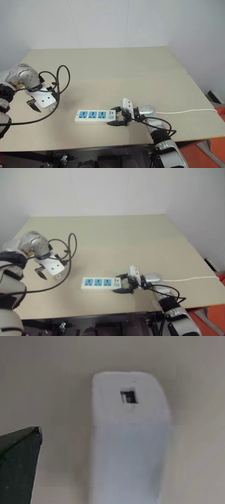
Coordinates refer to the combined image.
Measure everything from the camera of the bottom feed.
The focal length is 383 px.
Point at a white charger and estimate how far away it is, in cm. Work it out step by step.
Position in the image: (129, 457)
Edge pixels: (91, 456), (165, 457)
Size in pixels = sqrt((165 - 91)^2 + (457 - 456)^2) = 74 px
Real size ≈ 2.1 cm
Depth = focal length * real size / size in pixels = 383 * 2.1 / 74 = 10.9 cm
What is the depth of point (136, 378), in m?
0.120
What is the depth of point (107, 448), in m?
0.105
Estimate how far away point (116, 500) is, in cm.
11.6
